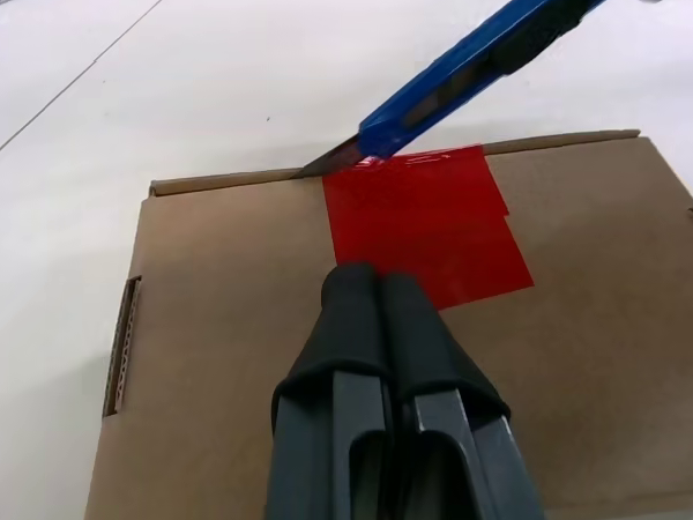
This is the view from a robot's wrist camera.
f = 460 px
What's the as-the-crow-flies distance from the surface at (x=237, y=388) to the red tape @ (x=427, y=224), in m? 0.065
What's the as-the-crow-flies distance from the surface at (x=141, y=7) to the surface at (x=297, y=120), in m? 0.190
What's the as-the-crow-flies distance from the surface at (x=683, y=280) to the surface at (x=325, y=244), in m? 0.088
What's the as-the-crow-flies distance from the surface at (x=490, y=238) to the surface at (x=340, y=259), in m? 0.040
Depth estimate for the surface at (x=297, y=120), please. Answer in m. 0.234
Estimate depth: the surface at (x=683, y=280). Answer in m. 0.110
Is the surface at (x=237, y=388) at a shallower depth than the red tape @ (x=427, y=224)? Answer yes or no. Yes
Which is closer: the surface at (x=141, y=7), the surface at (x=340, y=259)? surface at (x=340, y=259)
